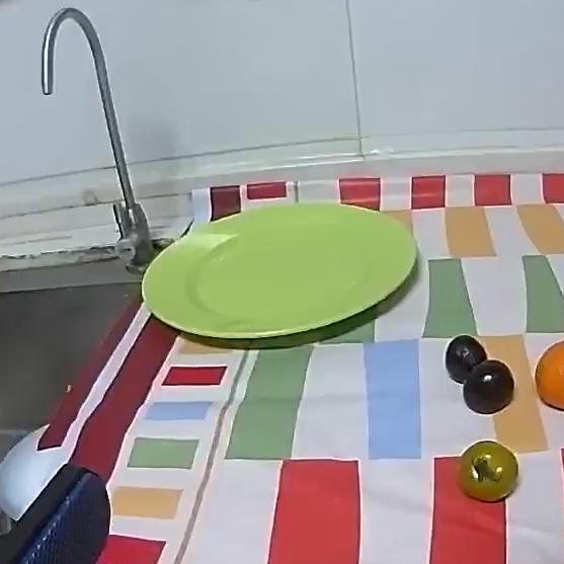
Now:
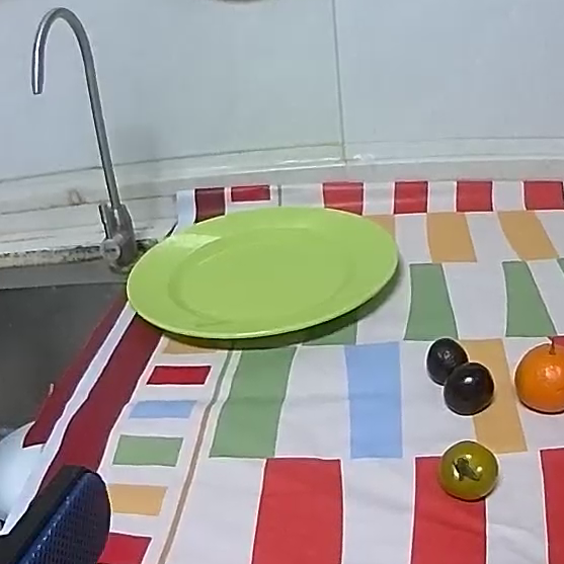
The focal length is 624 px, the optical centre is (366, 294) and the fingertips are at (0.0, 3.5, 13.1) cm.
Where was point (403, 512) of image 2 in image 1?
[421, 514]
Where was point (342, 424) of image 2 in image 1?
[360, 424]
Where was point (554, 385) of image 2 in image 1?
out of view
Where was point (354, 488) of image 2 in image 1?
[372, 490]
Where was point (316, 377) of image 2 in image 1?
[334, 376]
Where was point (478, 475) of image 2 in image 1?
[498, 476]
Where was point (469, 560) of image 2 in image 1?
[488, 563]
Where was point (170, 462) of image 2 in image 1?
[186, 464]
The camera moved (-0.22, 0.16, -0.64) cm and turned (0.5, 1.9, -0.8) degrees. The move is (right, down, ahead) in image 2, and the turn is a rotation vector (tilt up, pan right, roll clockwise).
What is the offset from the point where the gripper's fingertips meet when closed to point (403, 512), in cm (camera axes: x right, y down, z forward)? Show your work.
Match in image 1: (421, 514)
Lens distortion: small
With the camera's turn undone = (421, 514) rotated by (-0.5, -1.9, 0.8) degrees = (397, 520)
Shift in y = 520 - 512 = 8 px, too small to triangulate
Depth ~ 29.2 cm
Right of the camera ~ 1.8 cm
Down from the camera ~ 10.7 cm
From the fingertips = (right, down, depth) - fingertips = (1.8, 10.7, 29.2) - (0.0, 3.5, 13.1) = (1.8, 7.2, 16.1) cm
Would closing now pinch that exact spot? no
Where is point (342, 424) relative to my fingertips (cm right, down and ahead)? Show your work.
Match in image 1: (360, 424)
Lens distortion: small
With the camera's turn undone = (360, 424) rotated by (-0.5, -1.9, 0.8) degrees = (337, 430)
Shift in y = 430 - 424 = 6 px, too small to triangulate
Depth ~ 35.2 cm
Right of the camera ~ -1.3 cm
Down from the camera ~ 7.5 cm
From the fingertips = (right, down, depth) - fingertips = (-1.3, 7.5, 35.2) - (0.0, 3.5, 13.1) = (-1.3, 4.0, 22.1) cm
Would closing now pinch that exact spot? no
